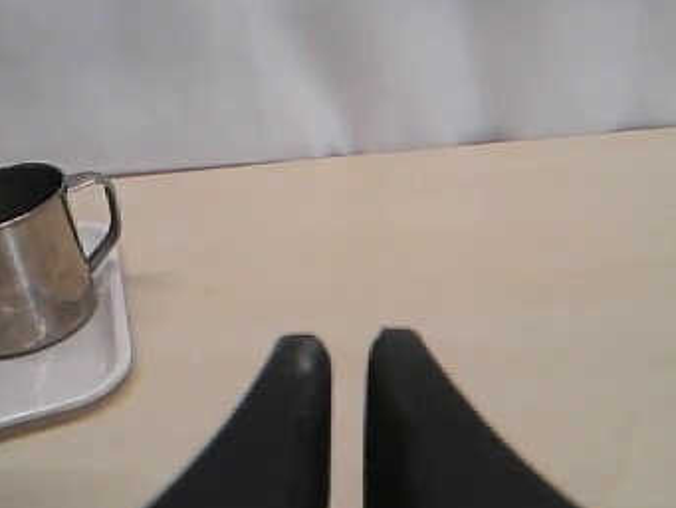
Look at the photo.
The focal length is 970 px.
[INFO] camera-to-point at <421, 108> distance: 75.9 centimeters
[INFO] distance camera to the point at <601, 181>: 68.4 centimeters
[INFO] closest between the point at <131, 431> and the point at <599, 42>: The point at <131, 431>
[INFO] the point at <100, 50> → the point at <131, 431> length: 35.8 centimeters
